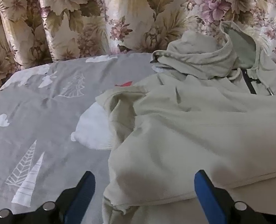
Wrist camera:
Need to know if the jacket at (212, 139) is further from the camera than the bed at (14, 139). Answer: no
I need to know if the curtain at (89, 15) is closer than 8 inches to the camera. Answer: no
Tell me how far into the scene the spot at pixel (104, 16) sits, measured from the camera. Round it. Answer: 37 centimetres
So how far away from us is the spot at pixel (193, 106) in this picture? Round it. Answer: 22 centimetres
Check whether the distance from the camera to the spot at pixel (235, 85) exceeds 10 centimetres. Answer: yes
